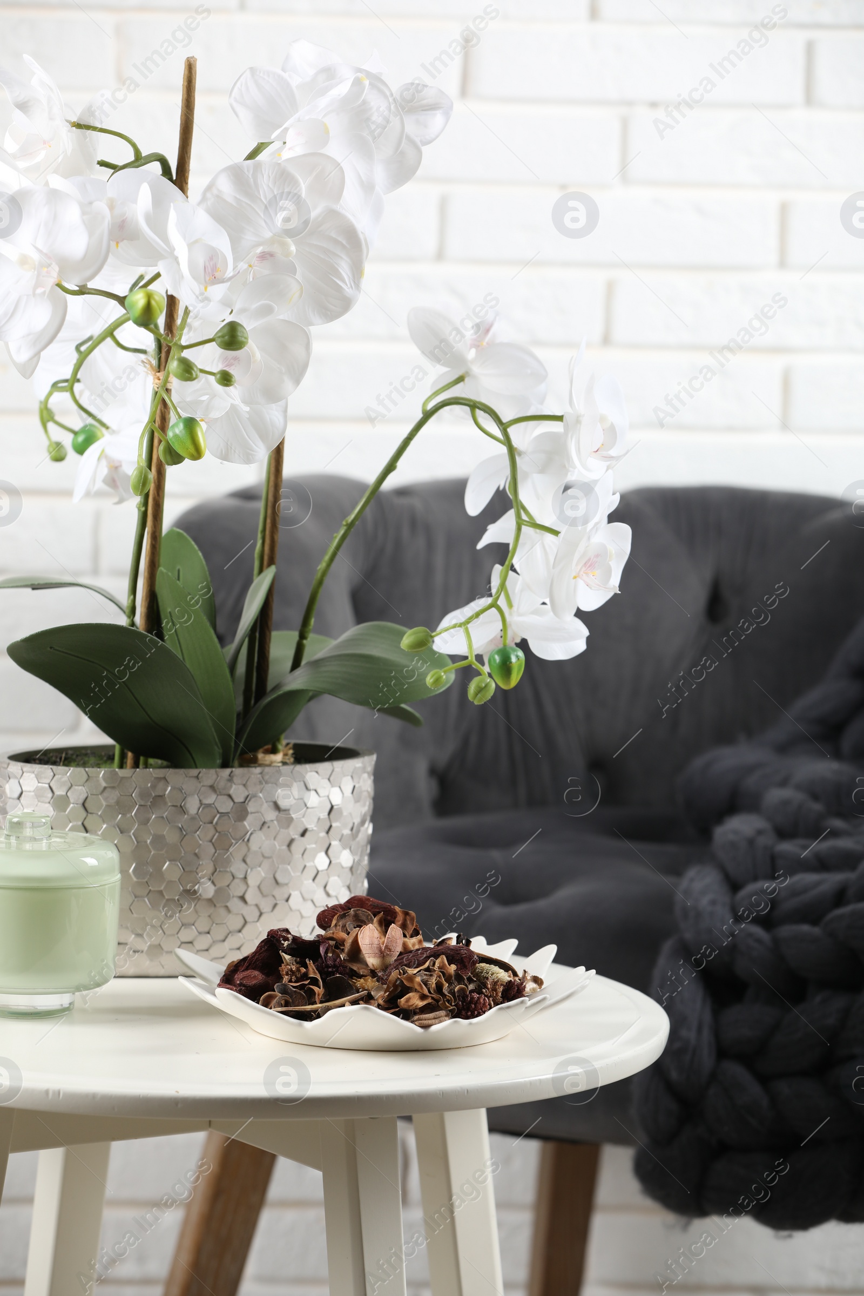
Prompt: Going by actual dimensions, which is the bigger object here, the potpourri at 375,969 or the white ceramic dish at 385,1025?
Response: white ceramic dish

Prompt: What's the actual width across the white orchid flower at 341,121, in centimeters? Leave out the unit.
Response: 11.1

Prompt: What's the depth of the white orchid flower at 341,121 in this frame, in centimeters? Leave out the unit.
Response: 101.5

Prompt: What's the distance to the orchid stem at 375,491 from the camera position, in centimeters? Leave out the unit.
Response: 110.8

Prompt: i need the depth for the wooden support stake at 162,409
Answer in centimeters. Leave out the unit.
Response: 106.1

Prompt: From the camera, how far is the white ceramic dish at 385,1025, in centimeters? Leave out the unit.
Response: 96.6

